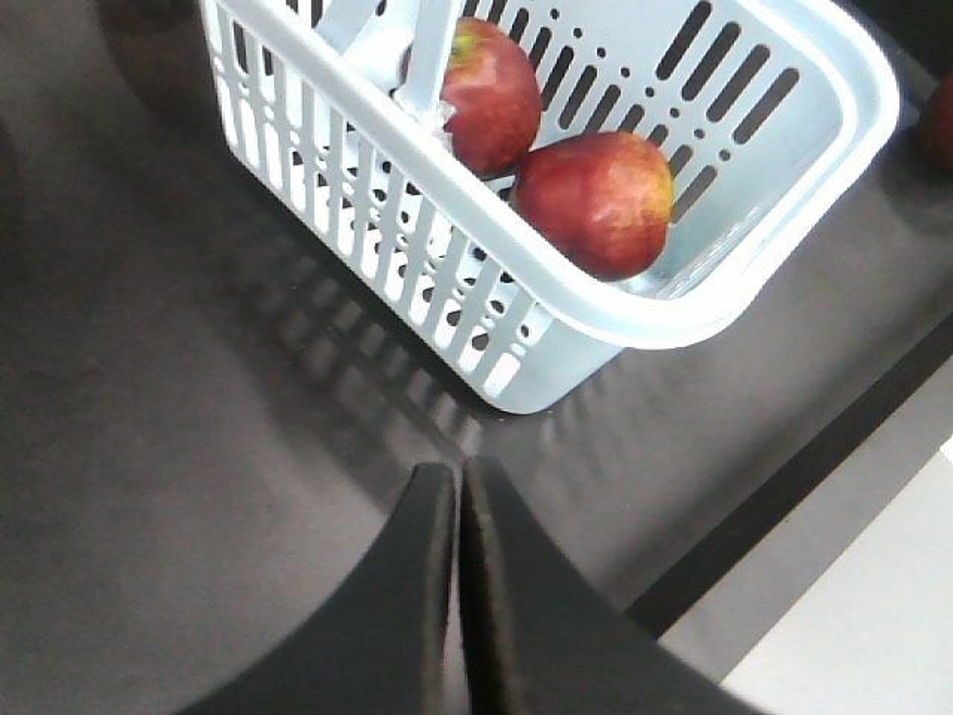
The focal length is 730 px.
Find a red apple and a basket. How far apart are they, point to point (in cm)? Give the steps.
Red apple: at (597, 192), depth ≈ 33.8 cm
Basket: at (766, 97), depth ≈ 34.2 cm
Offset in the image plane ≈ 9.0 cm
Depth offset = 34.2 - 33.8 = 0.4 cm
Total distance = √(offset in the image plane² + depth offset²) = √(9.0² + 0.4²) = 9.0 cm
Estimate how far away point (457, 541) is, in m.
0.107
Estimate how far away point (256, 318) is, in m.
0.352
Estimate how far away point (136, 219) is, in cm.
36.3
